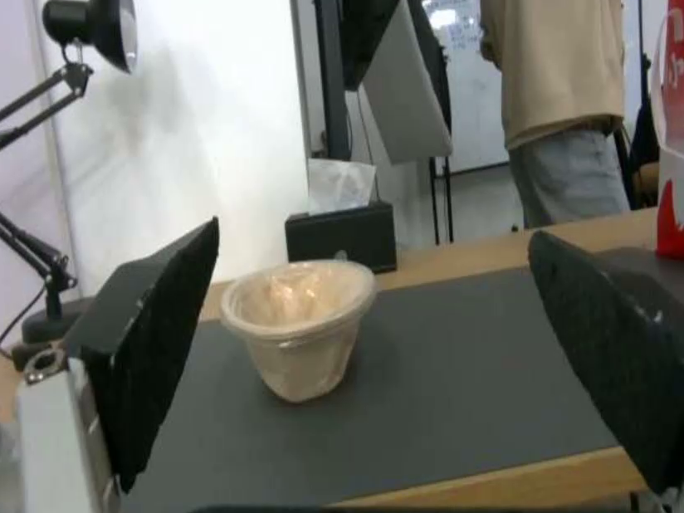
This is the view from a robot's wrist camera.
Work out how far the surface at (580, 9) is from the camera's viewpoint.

112.4 cm, roughly.

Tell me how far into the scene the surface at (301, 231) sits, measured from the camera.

The camera is 73.3 cm from the surface at (301, 231).

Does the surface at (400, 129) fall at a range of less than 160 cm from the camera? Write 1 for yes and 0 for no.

0

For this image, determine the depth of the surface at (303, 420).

Roughly 34.7 cm from the viewpoint.

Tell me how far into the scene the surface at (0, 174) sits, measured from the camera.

Its depth is about 83.6 cm.

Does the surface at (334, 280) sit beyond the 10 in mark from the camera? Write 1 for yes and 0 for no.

1

